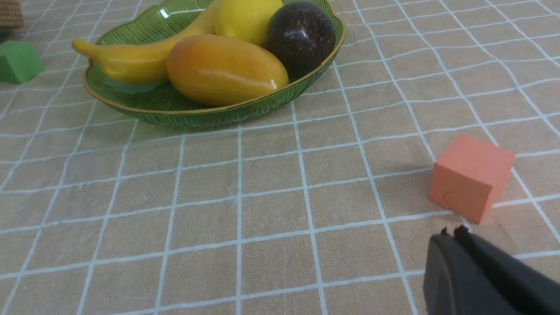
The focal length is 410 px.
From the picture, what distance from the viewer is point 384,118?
0.341m

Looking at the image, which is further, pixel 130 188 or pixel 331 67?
pixel 331 67

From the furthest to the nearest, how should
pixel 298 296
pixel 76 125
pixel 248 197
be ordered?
1. pixel 76 125
2. pixel 248 197
3. pixel 298 296

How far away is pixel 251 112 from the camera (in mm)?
340

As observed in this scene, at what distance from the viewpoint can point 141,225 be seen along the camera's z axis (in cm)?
29.4

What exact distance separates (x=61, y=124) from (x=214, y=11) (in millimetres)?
186

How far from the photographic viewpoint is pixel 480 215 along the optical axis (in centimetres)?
24.7

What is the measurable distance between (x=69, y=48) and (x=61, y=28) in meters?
0.074

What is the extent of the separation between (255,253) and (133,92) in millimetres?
234

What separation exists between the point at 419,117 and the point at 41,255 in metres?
0.297

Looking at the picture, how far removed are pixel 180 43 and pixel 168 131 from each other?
0.077m

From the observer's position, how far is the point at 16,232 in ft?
1.005

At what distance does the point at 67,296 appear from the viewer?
261 mm

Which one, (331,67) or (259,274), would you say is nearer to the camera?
(259,274)

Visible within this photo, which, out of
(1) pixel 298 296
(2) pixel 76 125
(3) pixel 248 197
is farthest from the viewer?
(2) pixel 76 125

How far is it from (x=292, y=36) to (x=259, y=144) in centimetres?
10.1

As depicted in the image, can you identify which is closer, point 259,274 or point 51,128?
point 259,274

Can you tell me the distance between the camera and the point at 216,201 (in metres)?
0.300

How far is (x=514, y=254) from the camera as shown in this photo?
0.235m

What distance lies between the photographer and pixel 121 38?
0.451m

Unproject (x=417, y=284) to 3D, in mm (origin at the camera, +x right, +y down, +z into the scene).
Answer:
(77, 71, 230)

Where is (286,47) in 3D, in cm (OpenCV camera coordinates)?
(0.6, -9.7, 36.6)

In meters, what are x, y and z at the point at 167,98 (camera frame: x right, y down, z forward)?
(-0.109, -0.058, 0.408)
